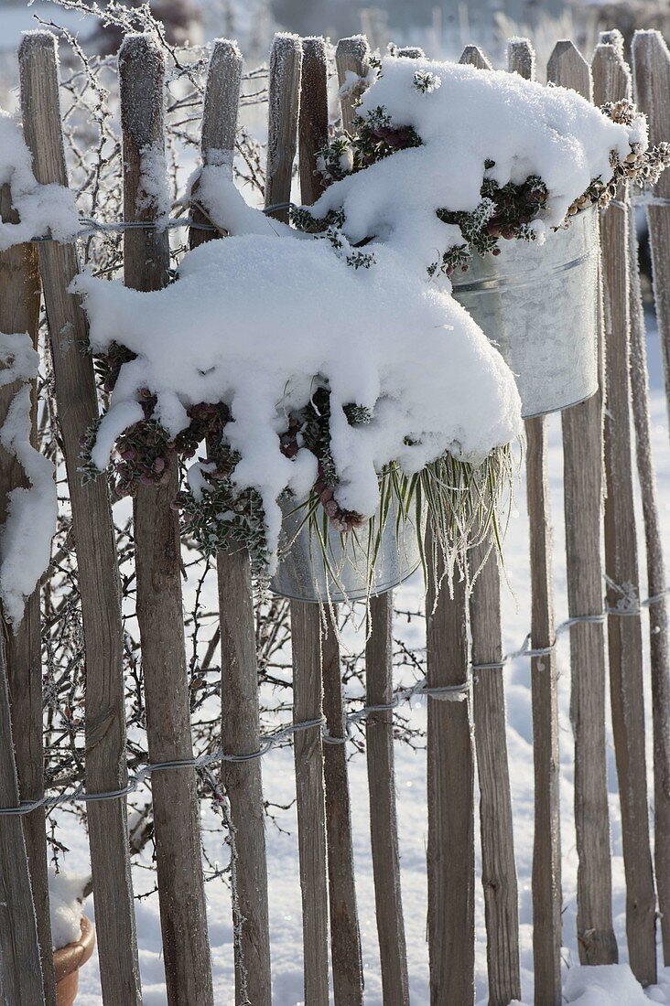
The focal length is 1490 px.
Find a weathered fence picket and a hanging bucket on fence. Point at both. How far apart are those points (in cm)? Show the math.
Weathered fence picket: at (621, 543), depth ~ 175.9 cm
Hanging bucket on fence: at (542, 313), depth ~ 137.3 cm
Gap in the image plane ~ 26.6 cm
Depth gap = 175.9 - 137.3 = 38.6 cm
Total distance = sqrt(gap in the image plane**2 + depth gap**2) = sqrt(26.6**2 + 38.6**2) = 46.9 cm
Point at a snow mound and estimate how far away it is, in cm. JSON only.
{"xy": [297, 350], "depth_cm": 120.1}
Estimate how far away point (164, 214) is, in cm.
129.0
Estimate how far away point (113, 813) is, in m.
1.344
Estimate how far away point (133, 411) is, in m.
1.203
